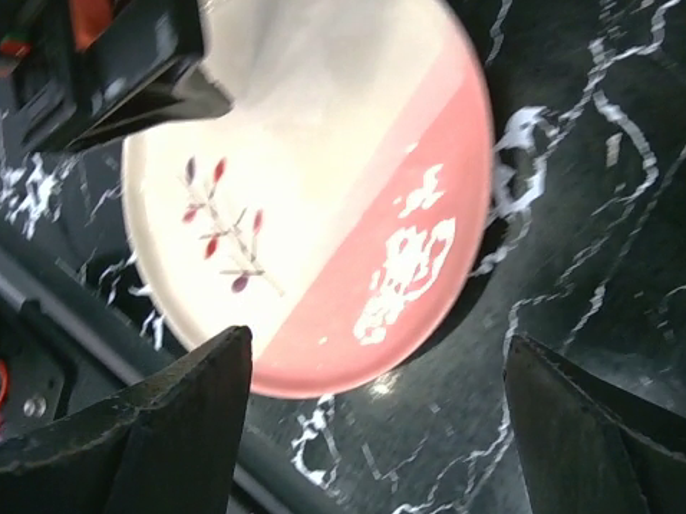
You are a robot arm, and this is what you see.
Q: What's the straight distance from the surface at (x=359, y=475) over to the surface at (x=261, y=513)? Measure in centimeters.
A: 7.1
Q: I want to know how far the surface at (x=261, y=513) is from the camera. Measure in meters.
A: 0.300
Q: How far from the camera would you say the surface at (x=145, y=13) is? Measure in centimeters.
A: 14.7
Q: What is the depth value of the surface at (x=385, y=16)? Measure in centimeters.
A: 24.0
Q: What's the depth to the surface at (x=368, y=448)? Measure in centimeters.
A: 26.2
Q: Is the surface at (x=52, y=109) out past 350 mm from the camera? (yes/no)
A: no
